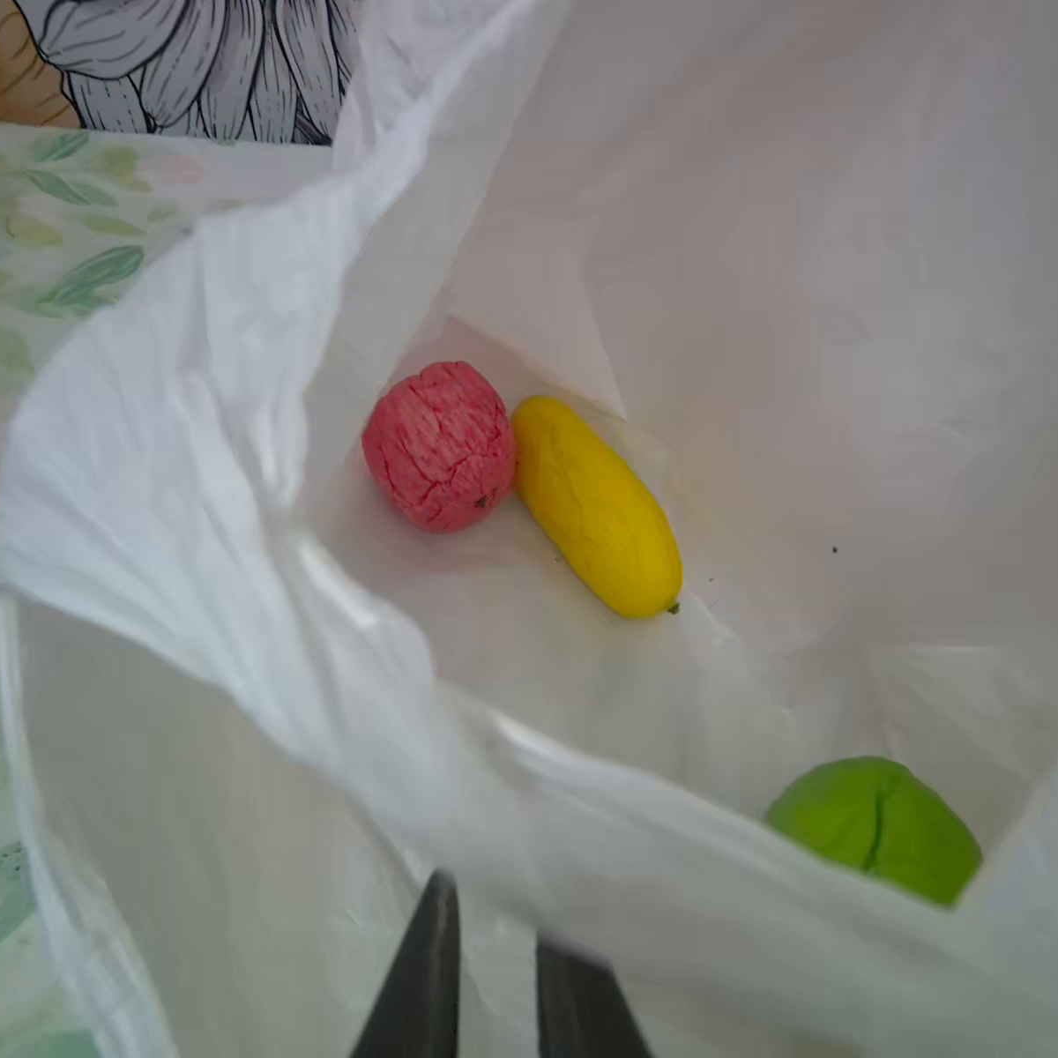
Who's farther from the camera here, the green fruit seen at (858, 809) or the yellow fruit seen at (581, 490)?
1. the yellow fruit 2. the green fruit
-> 1
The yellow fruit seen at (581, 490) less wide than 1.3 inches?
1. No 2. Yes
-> 1
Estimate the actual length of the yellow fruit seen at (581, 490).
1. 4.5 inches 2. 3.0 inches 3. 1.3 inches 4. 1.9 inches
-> 1
